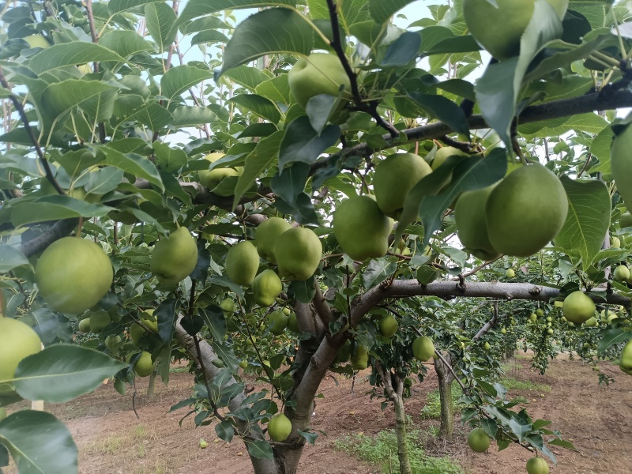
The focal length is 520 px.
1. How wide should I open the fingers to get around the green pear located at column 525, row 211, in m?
It measures about 0.080 m.
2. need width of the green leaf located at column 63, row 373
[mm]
Around 50 mm across.
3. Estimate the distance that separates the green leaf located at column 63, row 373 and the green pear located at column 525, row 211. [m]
Close to 0.419 m.
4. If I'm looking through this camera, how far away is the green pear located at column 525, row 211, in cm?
Estimated at 43.1 cm.
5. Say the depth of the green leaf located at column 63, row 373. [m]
About 0.454 m from the camera.
